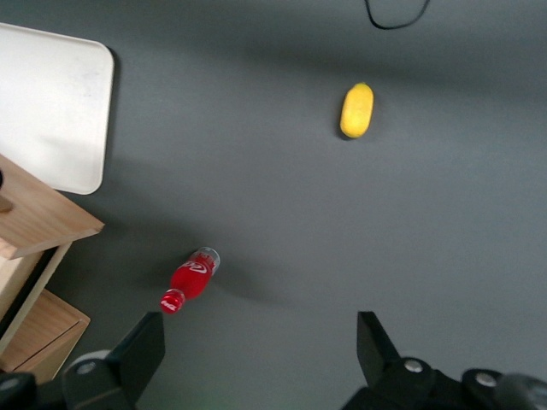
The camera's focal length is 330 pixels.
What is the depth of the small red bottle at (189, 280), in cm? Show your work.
Real span ≈ 5.2 cm
Opposite edges: (177, 269), (201, 292)
Span in pixels = √((201 − 177)² + (292 − 269)²) = 33 px
Distance from the camera = focal length × real span ÷ span in pixels = 330 × 5.2 ÷ 33 = 52.0 cm
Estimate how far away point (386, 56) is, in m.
0.56
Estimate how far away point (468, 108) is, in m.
0.57
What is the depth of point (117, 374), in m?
0.11
